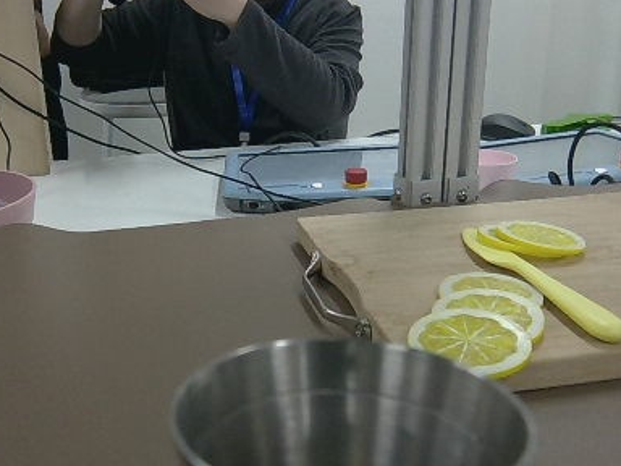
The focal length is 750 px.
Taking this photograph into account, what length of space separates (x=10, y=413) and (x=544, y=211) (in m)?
0.414

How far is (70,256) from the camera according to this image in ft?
1.788

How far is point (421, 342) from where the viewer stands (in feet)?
1.234

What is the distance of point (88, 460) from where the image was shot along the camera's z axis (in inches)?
12.66

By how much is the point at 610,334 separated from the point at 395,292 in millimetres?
118

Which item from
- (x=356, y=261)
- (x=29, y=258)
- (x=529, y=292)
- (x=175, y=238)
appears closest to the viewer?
(x=529, y=292)

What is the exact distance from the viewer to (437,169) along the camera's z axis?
630 millimetres

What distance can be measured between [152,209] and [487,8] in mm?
539

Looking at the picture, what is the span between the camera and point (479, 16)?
598 mm

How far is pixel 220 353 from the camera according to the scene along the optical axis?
41.2 centimetres

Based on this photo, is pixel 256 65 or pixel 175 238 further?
pixel 256 65

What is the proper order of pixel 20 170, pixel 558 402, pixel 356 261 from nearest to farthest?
1. pixel 558 402
2. pixel 356 261
3. pixel 20 170

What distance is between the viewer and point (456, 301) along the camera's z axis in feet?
1.367

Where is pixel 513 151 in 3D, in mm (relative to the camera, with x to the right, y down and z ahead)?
(302, -122, 1144)

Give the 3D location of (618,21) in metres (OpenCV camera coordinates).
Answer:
(0.982, -0.675, 2.470)

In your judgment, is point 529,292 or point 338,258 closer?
point 529,292

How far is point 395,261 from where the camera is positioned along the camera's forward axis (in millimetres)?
493

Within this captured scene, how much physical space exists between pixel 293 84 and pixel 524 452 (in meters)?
1.090

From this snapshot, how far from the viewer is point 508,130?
1.332m

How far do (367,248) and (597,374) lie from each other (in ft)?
0.586

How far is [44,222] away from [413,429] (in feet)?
2.706

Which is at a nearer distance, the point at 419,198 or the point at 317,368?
the point at 317,368

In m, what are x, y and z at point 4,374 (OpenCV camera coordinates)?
(-0.162, 0.075, 0.389)
